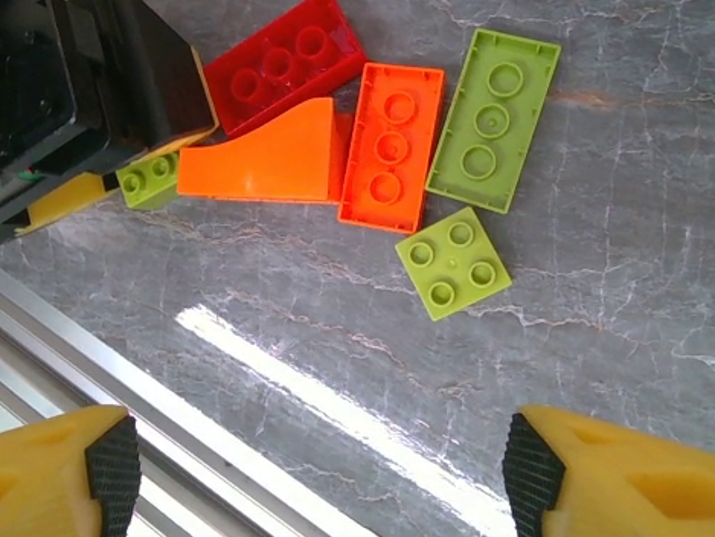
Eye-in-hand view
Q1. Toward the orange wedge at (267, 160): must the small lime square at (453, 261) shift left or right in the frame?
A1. Left

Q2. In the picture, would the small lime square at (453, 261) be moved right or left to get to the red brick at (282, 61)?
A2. Left

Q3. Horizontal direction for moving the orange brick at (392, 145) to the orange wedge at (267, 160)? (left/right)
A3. Left

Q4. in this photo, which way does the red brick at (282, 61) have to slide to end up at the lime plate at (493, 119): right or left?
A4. Right

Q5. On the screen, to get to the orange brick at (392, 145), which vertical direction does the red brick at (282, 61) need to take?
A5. Down

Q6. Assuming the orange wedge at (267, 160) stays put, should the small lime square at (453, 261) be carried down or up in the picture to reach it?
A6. Up

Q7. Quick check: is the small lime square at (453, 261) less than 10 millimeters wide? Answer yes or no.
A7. No

